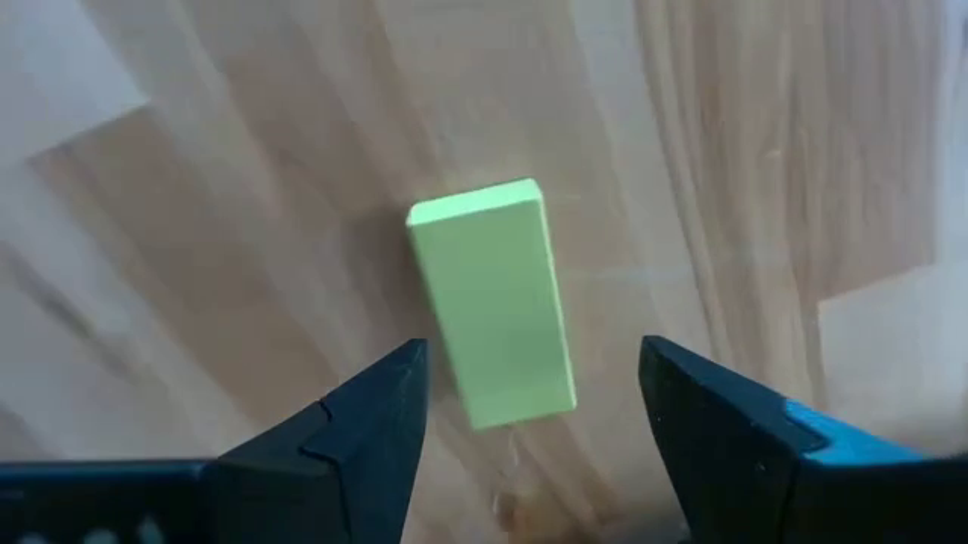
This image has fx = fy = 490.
### Find the true width of the light green block. In millimetres, please. A rough figure will do.
30

### Estimate the camera's range to the light green block. In millimetres, please. A rough figure will do.
111

